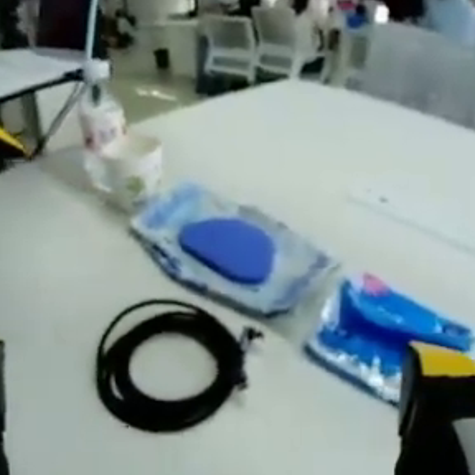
**Question:** Looking at the gripper camera image, is the paper cup wider than 17 cm?
**Answer:** no

**Question:** Direction check: does moving the blue tissue pack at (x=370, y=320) to the paper cup mean going left or right in the image?
**Answer:** left

**Question:** To place the plastic bottle at the blue tissue pack, which direction across the image would it travel, left or right?
**Answer:** right

**Question:** To be at the blue tissue pack, must the plastic bottle go farther from the camera or closer to it?
**Answer:** closer

**Question:** Is the blue tissue pack supposed to come closer to the camera or go farther from the camera to get to the paper cup?
**Answer:** farther

